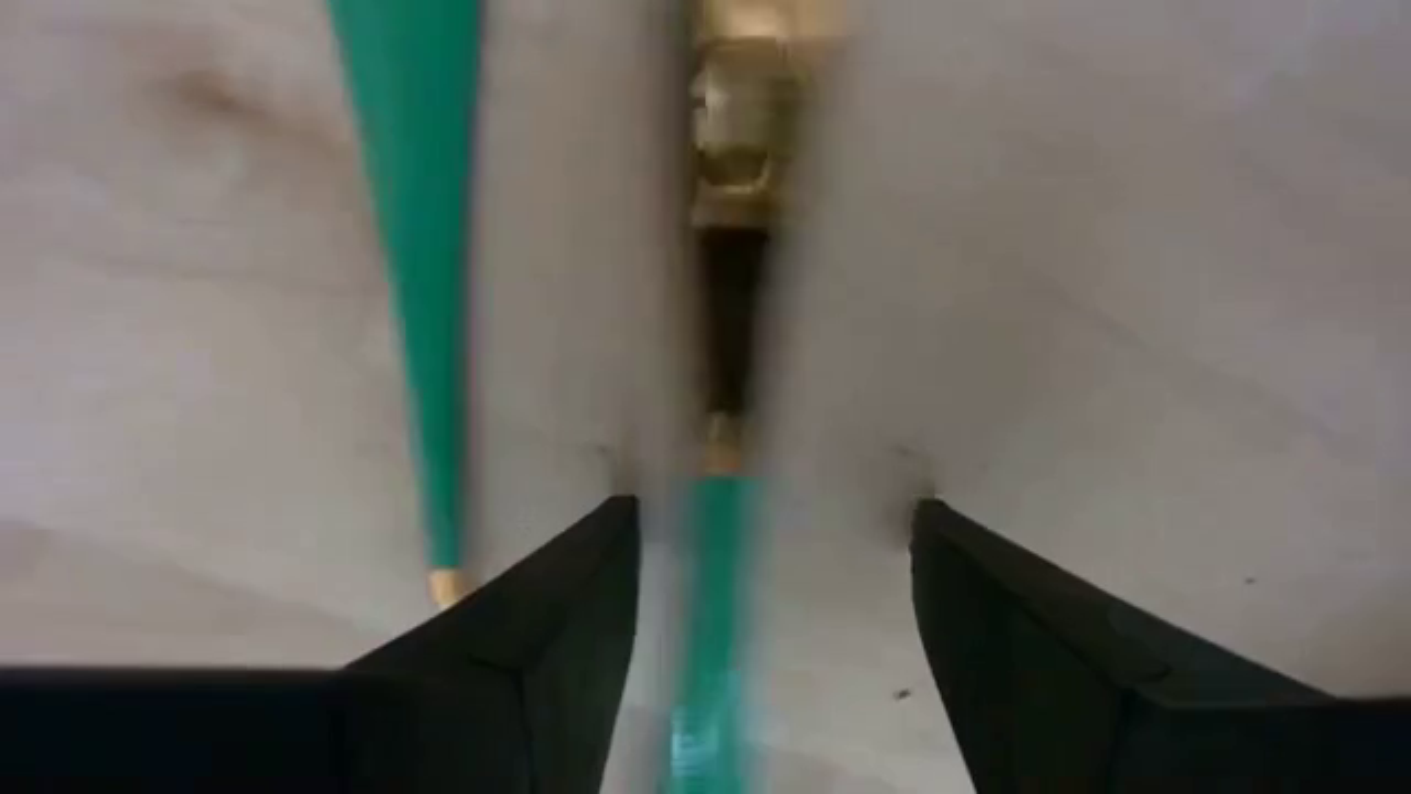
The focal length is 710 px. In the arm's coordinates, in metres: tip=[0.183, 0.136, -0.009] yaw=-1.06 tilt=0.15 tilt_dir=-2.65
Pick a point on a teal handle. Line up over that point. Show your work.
Teal handle: at (408, 40)
Where the gripper would land: (776, 509)
Offset right in the picture ≈ -0.045 m
Offset up in the picture ≈ 0.065 m
Picture right, in the arm's axes = (cos(yaw), sin(yaw)) = (cos(-1.06), sin(-1.06)) = (0.489, -0.872)
Picture up, in the arm's axes = (-sin(yaw), cos(yaw)) = (0.872, 0.489)
Move = offset right × picture right + offset up × picture up = -0.045 × (0.489, -0.872) + 0.065 × (0.872, 0.489) = (0.035, 0.071) m
New position = tip + move = (0.183, 0.136) + (0.035, 0.071) = (0.218, 0.207) m
Length of the move = √(0.035² + 0.071²) = 0.079 m
Lined up before moving (within 0.02 m)? 0.079 ≥ 0.02, so no
